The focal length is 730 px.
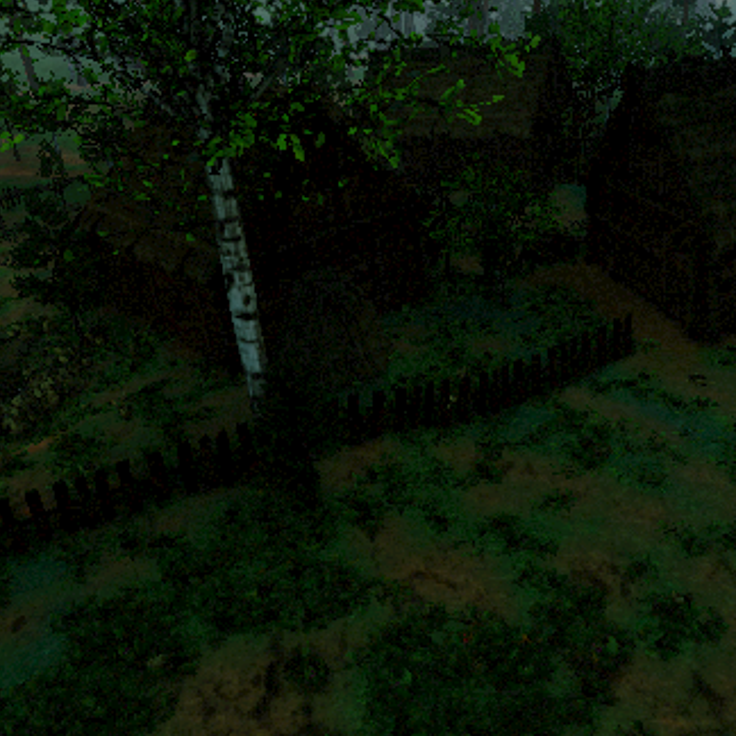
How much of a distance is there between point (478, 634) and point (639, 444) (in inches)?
277

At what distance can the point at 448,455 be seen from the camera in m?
18.1

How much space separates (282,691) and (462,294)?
58.1 ft

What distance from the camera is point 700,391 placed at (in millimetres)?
19139

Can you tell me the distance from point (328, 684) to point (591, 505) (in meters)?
6.94

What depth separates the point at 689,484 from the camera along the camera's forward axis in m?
16.0

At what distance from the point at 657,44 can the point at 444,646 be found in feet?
241

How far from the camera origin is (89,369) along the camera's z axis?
28181 mm

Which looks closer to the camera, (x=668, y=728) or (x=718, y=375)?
(x=668, y=728)

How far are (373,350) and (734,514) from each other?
34.5 ft

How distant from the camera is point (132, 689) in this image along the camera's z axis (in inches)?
490

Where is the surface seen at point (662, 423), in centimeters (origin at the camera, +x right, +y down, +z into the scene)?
(754, 134, 1816)

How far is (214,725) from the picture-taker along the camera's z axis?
11.6 meters

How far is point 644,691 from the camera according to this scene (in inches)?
463

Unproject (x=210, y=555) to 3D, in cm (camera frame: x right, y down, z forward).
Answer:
(-297, 351, 1518)

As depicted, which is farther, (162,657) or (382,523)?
(382,523)

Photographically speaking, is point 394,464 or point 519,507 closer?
point 519,507

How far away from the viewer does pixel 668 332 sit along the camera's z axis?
22.4 metres

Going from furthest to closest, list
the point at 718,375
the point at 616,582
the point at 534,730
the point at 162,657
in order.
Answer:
the point at 718,375, the point at 616,582, the point at 162,657, the point at 534,730

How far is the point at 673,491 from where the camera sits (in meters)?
15.9

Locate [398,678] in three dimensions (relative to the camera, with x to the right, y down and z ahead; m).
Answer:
(0.55, 4.62, 11.85)

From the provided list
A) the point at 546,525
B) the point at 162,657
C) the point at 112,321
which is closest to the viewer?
the point at 162,657

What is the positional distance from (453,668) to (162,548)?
21.2ft
